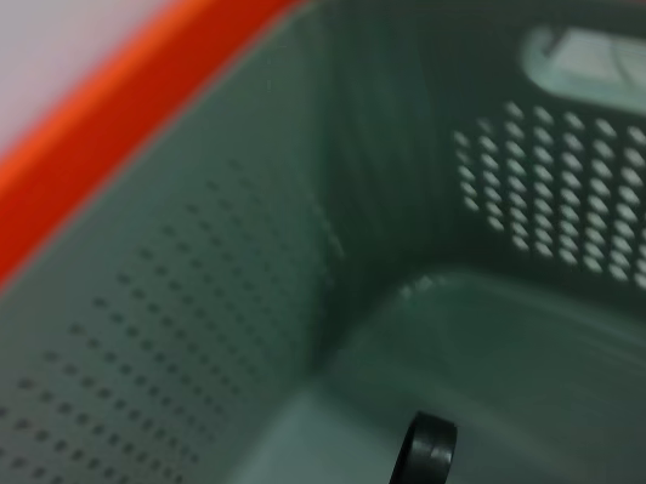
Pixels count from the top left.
> Which is nearer in depth, the spot at (283, 432) or the spot at (148, 442)?
spot at (148, 442)
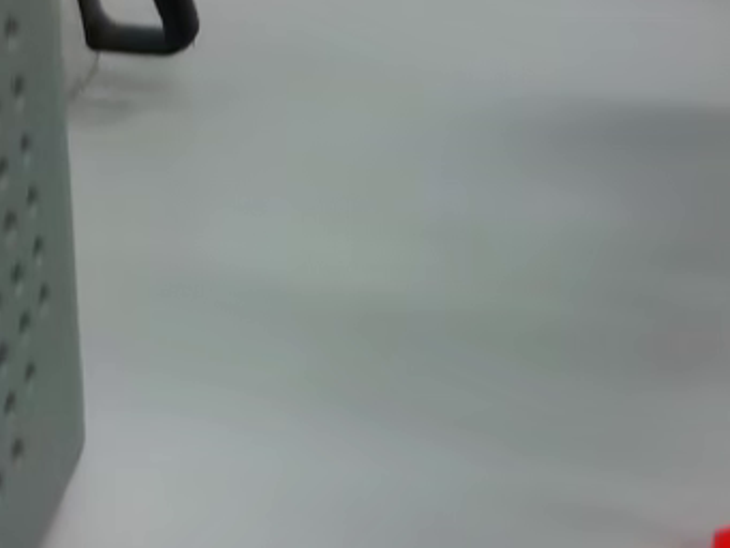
> Which is nearer in depth, the spot at (88, 35) or the spot at (195, 414)?
spot at (195, 414)
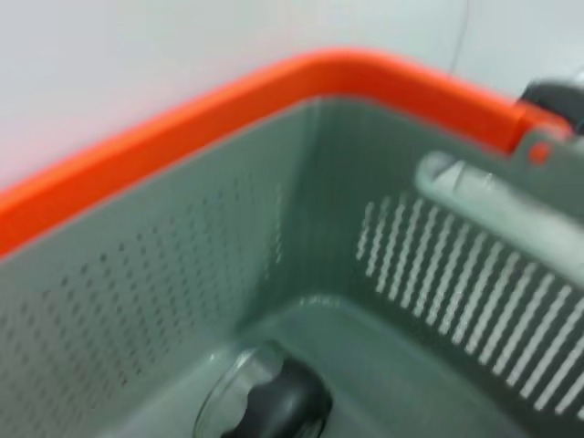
> Which is nearer in depth, the spot at (265, 75) or the spot at (170, 411)?
spot at (265, 75)
